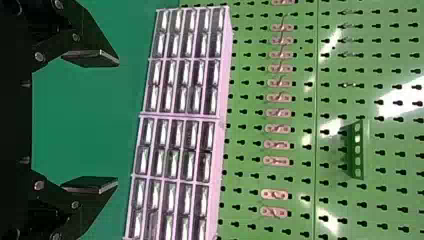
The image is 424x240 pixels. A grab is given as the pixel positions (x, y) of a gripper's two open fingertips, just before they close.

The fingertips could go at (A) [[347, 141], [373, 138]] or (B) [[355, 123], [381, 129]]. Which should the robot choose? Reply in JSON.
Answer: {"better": "A", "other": "off_balance"}

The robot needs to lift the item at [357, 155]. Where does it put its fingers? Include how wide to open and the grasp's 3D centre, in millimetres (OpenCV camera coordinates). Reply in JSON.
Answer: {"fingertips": [[347, 136], [373, 162]], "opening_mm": 89, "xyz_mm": [397, 74, 576]}

